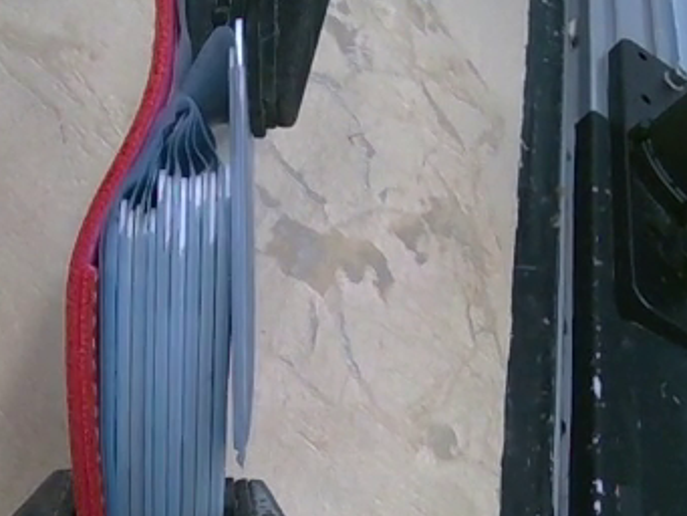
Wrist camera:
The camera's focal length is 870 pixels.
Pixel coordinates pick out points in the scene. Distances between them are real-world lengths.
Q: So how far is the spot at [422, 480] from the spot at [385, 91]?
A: about 0.173 m
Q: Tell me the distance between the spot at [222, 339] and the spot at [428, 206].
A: about 0.236 m
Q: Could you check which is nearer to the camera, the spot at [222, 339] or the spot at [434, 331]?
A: the spot at [222, 339]
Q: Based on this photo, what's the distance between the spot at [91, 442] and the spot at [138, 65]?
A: about 0.212 m
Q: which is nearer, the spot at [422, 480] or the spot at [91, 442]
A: the spot at [91, 442]
